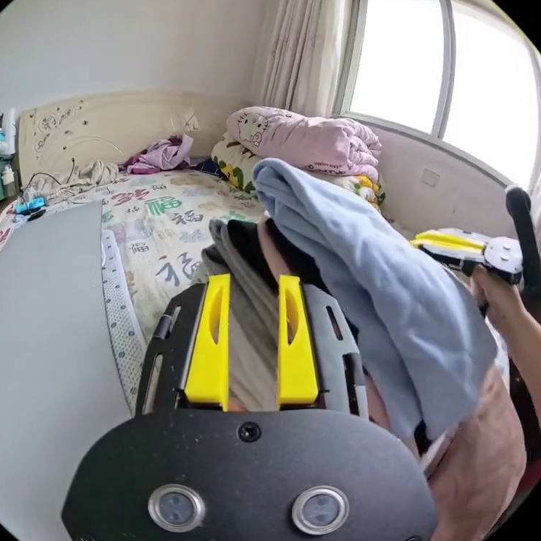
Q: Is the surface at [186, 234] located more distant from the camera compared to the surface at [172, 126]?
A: no
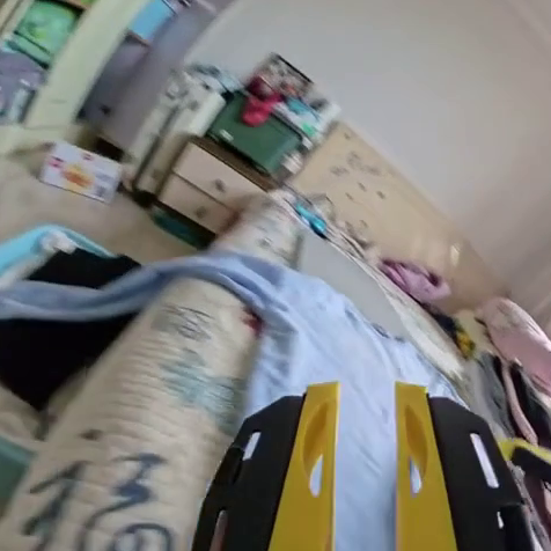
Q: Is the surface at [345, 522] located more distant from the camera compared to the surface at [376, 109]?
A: no
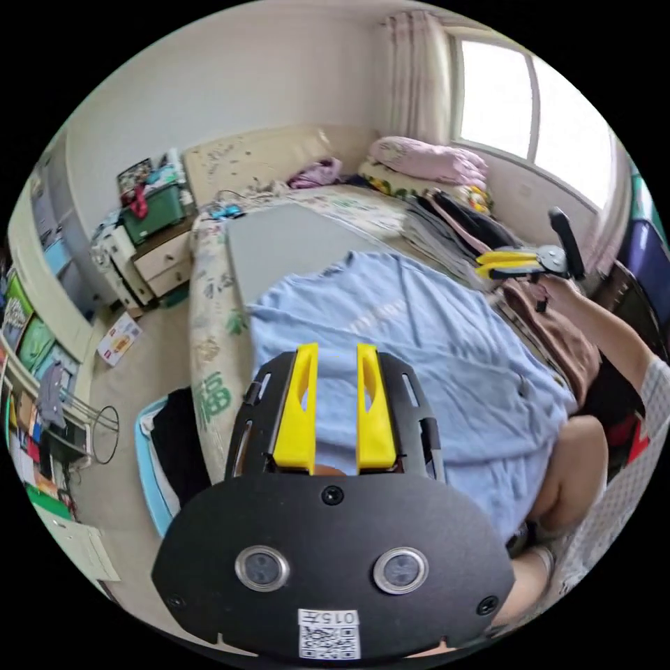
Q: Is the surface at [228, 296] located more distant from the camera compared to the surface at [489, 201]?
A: no
